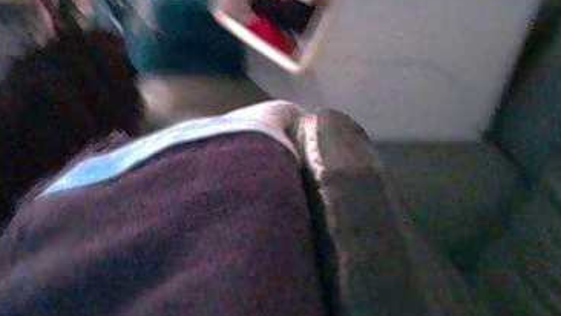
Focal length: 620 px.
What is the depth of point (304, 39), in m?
0.908
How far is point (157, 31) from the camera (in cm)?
102.2
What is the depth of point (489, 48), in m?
0.861
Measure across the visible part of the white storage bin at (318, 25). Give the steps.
True size ≈ 45.9 cm
Edge pixels: (214, 5), (512, 63)
Size in the image = √((512 - 214)² + (63 - 5)²) = 304 px
